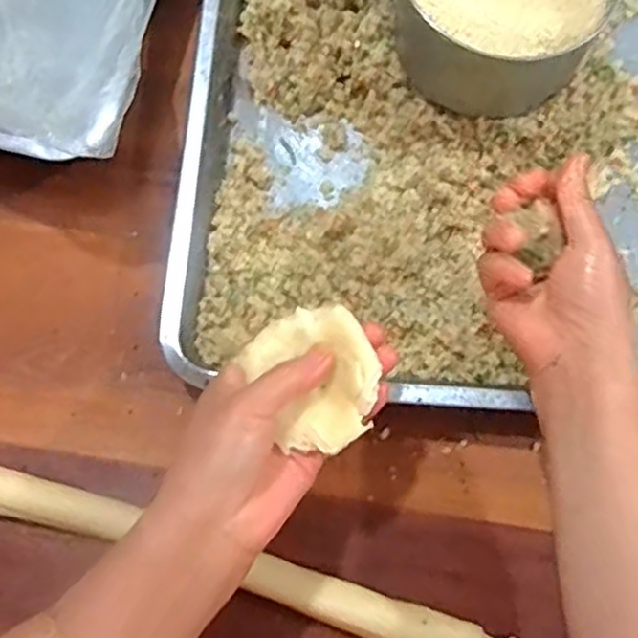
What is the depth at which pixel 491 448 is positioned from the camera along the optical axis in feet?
1.647

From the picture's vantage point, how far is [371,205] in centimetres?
53.1

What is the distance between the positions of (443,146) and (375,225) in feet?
0.265

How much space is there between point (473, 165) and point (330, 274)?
0.132m

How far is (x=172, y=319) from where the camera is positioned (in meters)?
0.489

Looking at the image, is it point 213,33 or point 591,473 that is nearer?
point 591,473

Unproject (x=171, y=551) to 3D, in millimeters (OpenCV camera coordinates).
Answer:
(-71, 111, 354)

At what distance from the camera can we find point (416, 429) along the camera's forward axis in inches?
19.99

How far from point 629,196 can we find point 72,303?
426 millimetres

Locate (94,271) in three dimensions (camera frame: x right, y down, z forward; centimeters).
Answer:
(-17.2, -3.7, 56.3)

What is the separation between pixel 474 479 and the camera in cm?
49.8

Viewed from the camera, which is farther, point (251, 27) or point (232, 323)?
point (251, 27)

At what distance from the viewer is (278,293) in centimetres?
50.3

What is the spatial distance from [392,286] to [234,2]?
0.256 meters

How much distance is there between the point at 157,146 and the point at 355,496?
0.303 metres

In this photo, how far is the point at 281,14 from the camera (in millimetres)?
561

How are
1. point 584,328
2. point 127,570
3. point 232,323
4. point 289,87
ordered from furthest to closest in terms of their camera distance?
point 289,87
point 232,323
point 584,328
point 127,570

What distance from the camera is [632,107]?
1.826 ft

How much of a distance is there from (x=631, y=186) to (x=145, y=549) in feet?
1.400

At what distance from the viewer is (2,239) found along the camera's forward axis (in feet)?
1.822

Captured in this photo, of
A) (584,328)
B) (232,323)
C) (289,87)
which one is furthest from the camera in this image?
(289,87)

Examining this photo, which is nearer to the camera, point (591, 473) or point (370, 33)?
point (591, 473)

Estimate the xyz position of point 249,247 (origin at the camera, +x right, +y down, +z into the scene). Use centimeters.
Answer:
(-4.9, -5.1, 52.0)
